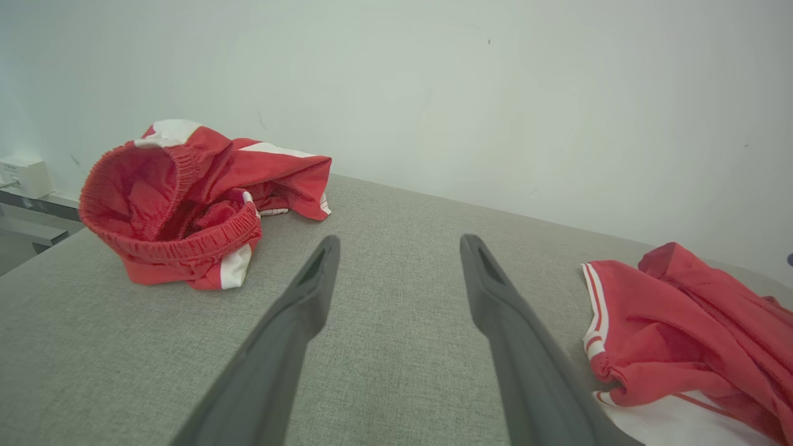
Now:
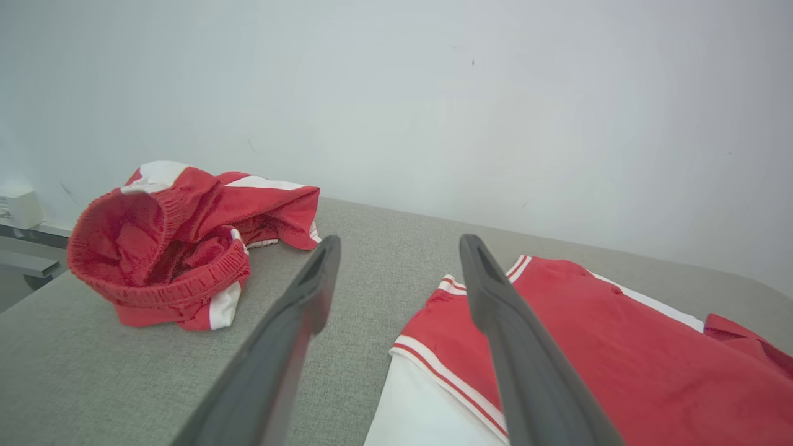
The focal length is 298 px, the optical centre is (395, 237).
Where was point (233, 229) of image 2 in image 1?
[245, 192]
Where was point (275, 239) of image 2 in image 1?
[285, 208]
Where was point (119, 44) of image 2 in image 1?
[130, 12]
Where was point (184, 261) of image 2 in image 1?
[196, 222]
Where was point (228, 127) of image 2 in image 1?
[238, 101]
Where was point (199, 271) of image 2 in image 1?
[211, 229]
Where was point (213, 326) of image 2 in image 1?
[224, 285]
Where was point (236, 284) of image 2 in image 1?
[247, 246]
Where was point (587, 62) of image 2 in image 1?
[607, 45]
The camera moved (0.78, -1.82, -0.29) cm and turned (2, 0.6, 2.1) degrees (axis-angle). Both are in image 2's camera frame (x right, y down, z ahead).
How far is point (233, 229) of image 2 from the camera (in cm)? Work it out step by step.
Same point in image 1: (245, 192)
Lens distortion: small
Corrected for the turn = (245, 192) rotated by (-2, -0.6, -2.1) degrees = (240, 208)
Parallax in y = 208 - 229 = -21 px
Pixels from centre = 208 - 237 = -29 px
Depth = (focal length * move down - pixels from centre * move ahead) / parallax = (298 * (-1.82) - (-29) * (-0.29)) / (-21) = (-542.36 - 8.41) / (-21) = -550.77 / (-21) = 26.2 cm
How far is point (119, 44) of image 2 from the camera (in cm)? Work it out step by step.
Same point in image 1: (130, 12)
Lens distortion: too large to triangulate
Estimated depth ≈ 52.0 cm
